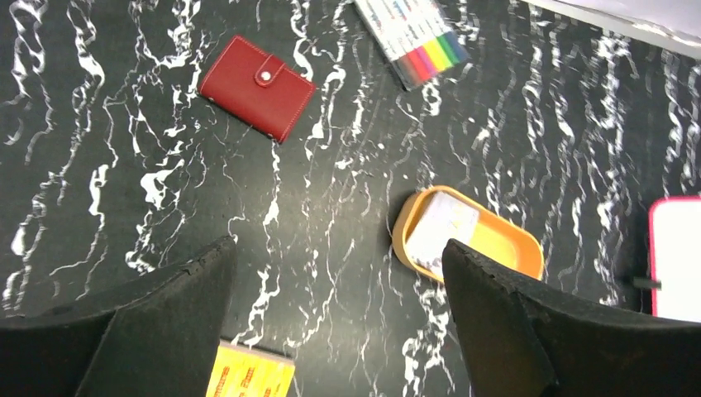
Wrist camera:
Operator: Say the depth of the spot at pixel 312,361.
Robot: around 404 mm
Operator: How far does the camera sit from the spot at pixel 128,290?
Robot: around 88 mm
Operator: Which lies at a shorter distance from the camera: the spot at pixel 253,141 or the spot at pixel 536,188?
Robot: the spot at pixel 253,141
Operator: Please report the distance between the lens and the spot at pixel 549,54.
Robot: around 519 mm
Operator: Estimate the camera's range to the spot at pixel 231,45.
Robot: around 384 mm
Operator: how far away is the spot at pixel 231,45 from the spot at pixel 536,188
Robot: around 434 mm
